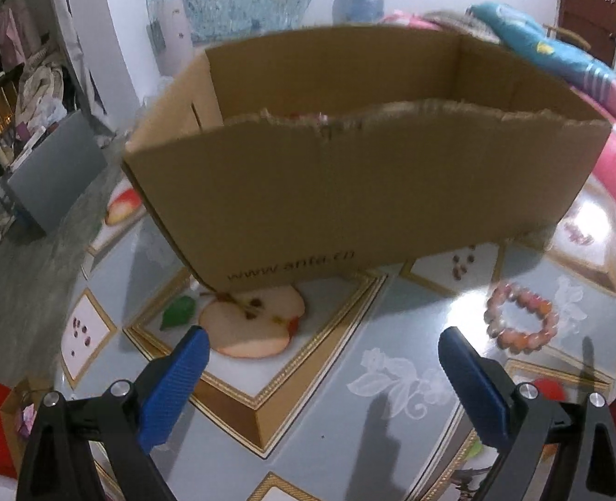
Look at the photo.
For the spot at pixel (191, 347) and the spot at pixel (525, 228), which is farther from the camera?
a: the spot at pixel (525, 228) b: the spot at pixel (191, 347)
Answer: a
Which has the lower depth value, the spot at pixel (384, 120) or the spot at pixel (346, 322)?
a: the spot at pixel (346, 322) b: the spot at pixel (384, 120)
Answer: b
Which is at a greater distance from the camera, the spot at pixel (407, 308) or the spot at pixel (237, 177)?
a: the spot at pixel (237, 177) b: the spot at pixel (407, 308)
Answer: b
